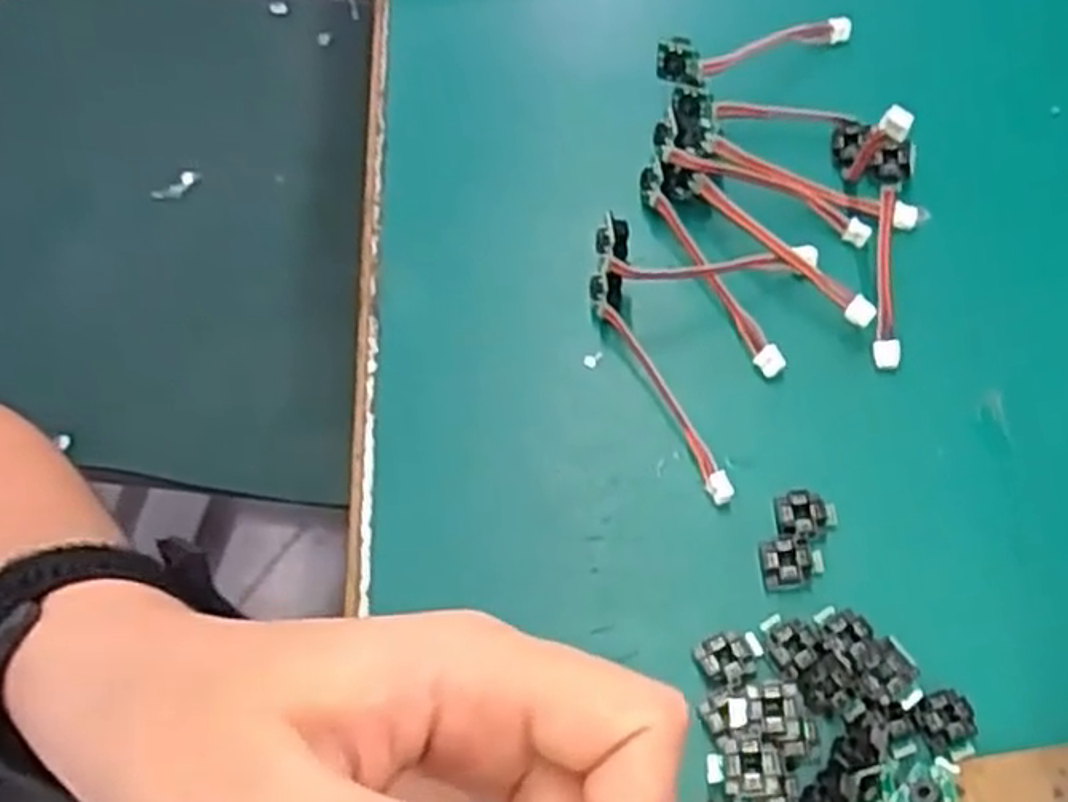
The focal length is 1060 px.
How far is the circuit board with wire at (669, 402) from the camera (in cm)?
33.2
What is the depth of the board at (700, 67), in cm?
39.1
